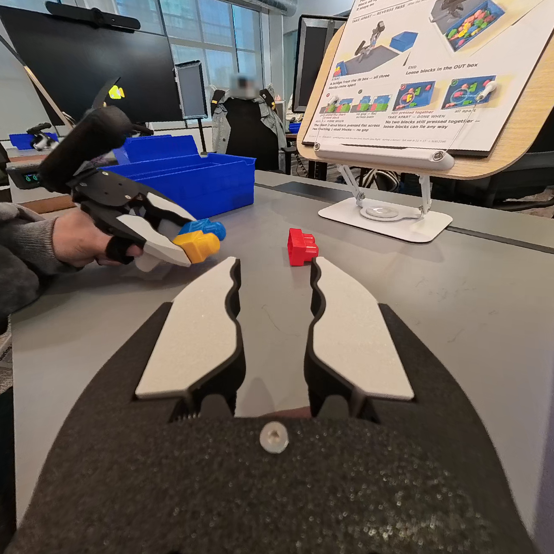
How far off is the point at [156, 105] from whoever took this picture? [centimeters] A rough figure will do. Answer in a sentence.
Along the camera's viewing axis, the point at [156, 105] is 341cm out.
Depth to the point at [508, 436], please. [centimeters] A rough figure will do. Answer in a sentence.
The depth of the point at [508, 436] is 15cm.
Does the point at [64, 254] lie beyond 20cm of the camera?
Yes.
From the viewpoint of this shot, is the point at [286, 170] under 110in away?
Yes.
